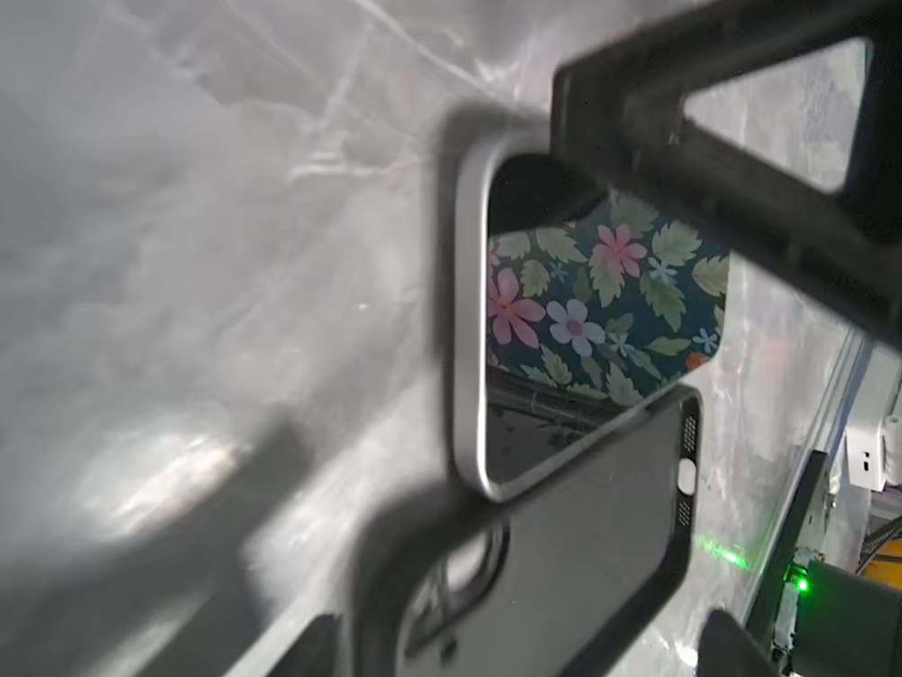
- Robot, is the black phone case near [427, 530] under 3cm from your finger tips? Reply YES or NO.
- NO
